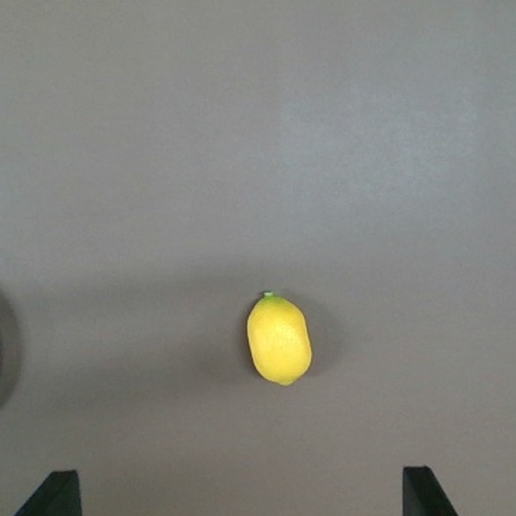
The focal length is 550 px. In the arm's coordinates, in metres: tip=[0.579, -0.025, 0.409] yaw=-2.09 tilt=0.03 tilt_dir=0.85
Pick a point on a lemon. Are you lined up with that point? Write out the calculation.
Lemon: pixel (277, 327)
Where the gripper would land: (277, 290)
Gap right in the picture ≈ 0.001 m
Gap up in the picture ≈ -0.028 m
Picture right, in the arm's axes = (cos(yaw), sin(yaw)) = (cos(-2.09), sin(-2.09)) = (-0.496, -0.868)
Picture up, in the arm's axes = (-sin(yaw), cos(yaw)) = (0.868, -0.496)
Move = gap right · picture right + gap up · picture up = 0.001 · (-0.496, -0.868) + (-0.028) · (0.868, -0.496) = (-0.025, 0.013) m
Goal = tip + move = (0.579, -0.025) + (-0.025, 0.013) = (0.554, -0.012) m
Length of the move = √((-0.025)² + 0.013²) = 0.028 m
Lined up (within 0.02 m)? 0.028 ≥ 0.02, so no
